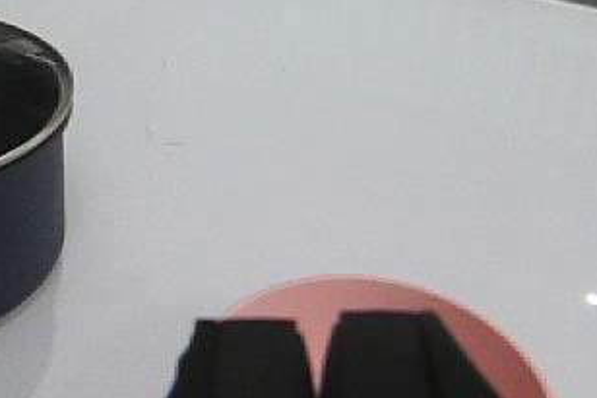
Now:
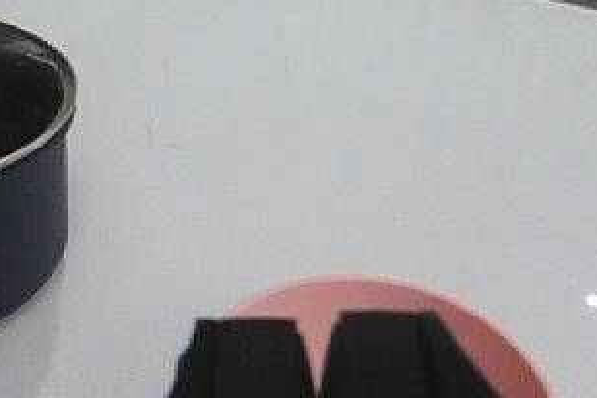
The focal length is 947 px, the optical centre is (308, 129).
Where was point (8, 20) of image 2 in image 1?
[6, 19]
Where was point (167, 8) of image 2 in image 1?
[165, 7]
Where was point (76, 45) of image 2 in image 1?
[75, 44]
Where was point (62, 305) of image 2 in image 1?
[60, 305]
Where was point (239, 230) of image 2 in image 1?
[237, 229]
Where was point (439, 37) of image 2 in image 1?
[437, 36]
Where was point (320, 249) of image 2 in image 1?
[319, 248]
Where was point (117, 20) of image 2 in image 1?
[115, 19]
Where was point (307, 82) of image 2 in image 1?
[305, 81]
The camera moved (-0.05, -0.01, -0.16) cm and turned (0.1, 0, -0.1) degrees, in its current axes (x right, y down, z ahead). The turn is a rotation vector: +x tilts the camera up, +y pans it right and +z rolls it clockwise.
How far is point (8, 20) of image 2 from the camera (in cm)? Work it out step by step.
Same point in image 1: (6, 19)
Lens distortion: small
Corrected for the turn = (6, 19) rotated by (-0.1, 0, 0.1) degrees = (6, 20)
Disparity in x = 6 - 8 = -2 px, too small to triangulate
Depth by eye ≈ 72.7 cm
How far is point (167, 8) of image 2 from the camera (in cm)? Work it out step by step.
Same point in image 1: (165, 7)
Lens distortion: small
Corrected for the turn = (165, 7) rotated by (-0.1, 0, 0.1) degrees = (165, 8)
Disparity in x = 165 - 167 = -2 px, too small to triangulate
Depth by eye ≈ 77.4 cm
